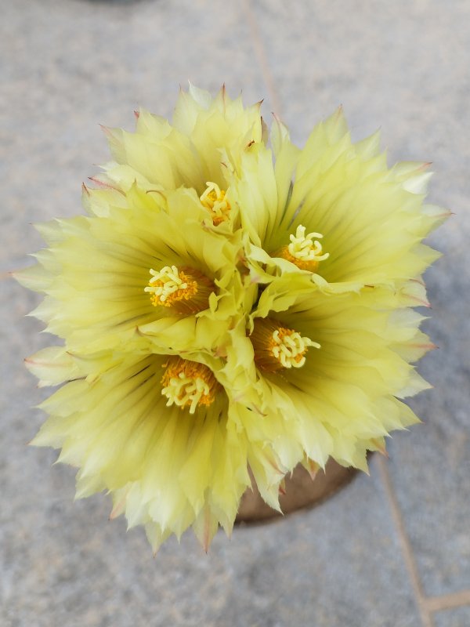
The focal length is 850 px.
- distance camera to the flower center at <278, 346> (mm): 251
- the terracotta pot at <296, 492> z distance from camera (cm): 40.1
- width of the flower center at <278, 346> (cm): 1.7
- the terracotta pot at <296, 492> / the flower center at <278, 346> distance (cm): 16.8
